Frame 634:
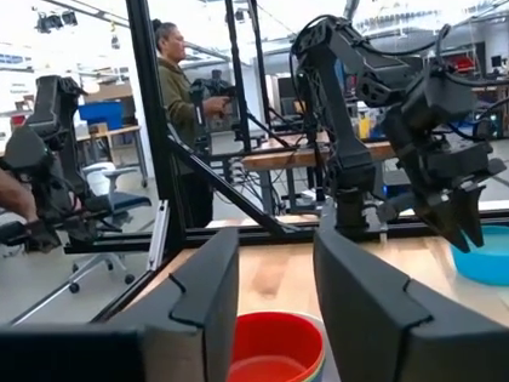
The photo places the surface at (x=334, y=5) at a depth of 511 cm.
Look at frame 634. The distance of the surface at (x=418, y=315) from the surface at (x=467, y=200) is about 51 cm.
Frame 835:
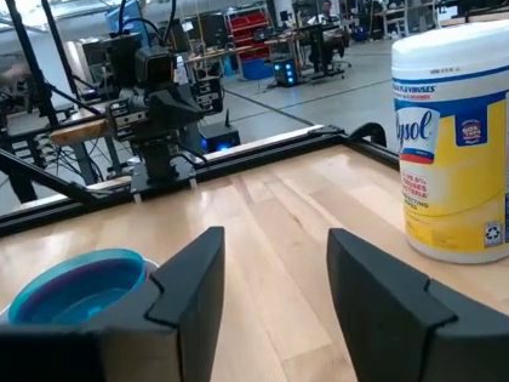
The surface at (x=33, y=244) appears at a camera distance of 63 cm.
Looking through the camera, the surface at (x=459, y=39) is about 30 cm away.
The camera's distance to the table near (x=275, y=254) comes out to 47 cm.
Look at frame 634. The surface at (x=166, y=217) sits 77 cm from the camera.
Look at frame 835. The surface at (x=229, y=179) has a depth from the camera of 73 cm.
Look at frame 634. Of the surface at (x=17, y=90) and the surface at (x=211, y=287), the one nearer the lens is the surface at (x=211, y=287).
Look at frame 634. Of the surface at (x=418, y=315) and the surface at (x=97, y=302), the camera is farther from the surface at (x=97, y=302).
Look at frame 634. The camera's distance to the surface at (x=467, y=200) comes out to 51 cm.
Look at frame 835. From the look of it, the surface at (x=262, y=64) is 600 cm from the camera.
